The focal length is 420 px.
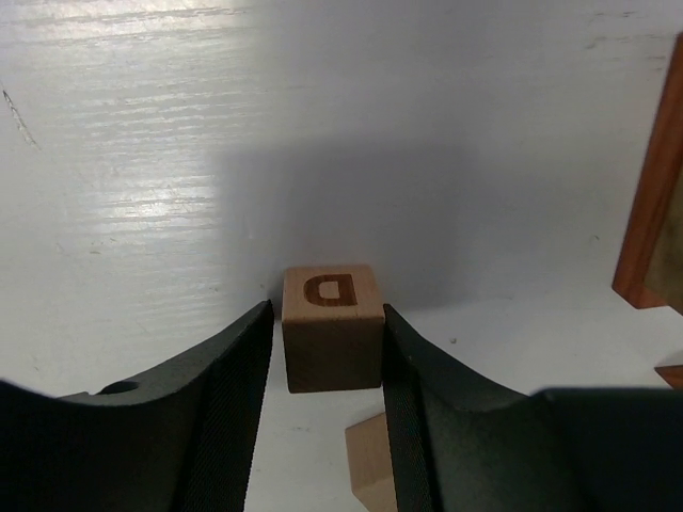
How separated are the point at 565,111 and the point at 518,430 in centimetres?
12.0

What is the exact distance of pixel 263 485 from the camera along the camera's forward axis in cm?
20.4

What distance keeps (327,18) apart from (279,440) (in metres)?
0.17

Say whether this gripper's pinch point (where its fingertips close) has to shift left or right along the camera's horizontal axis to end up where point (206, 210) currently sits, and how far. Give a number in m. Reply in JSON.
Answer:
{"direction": "left", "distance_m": 0.036}

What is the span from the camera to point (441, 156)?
0.427ft

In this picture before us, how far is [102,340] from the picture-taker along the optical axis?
153 millimetres

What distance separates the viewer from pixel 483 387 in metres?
0.08

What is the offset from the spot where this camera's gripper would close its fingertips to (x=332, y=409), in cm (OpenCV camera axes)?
(0.3, 4.8, 3.2)

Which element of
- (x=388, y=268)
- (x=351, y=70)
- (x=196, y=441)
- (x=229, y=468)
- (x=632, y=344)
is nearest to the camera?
(x=196, y=441)

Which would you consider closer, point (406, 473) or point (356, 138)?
point (406, 473)

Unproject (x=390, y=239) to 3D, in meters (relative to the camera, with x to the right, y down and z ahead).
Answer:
(0.017, -0.007, 0.143)

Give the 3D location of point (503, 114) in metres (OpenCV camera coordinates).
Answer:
(0.049, -0.043, 0.125)

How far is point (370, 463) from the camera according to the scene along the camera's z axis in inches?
6.56

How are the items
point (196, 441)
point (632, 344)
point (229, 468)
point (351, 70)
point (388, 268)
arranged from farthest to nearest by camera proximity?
point (632, 344) → point (388, 268) → point (351, 70) → point (229, 468) → point (196, 441)

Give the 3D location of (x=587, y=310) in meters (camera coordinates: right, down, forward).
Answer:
(0.099, 0.021, 0.166)

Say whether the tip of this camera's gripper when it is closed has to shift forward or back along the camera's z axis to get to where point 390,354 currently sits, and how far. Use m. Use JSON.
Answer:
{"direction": "back", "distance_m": 0.050}

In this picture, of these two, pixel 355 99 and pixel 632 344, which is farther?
pixel 632 344

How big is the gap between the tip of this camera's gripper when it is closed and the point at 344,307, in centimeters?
2.6

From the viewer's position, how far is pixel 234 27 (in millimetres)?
108

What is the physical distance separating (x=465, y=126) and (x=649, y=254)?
78 mm

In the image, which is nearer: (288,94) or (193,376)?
(193,376)

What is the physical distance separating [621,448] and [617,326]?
17.0 cm

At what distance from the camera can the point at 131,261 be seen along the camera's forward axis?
0.14 m

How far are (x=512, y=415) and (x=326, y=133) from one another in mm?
102

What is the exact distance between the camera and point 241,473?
0.341 feet

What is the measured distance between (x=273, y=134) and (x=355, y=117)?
0.03 metres

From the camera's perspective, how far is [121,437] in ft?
0.17
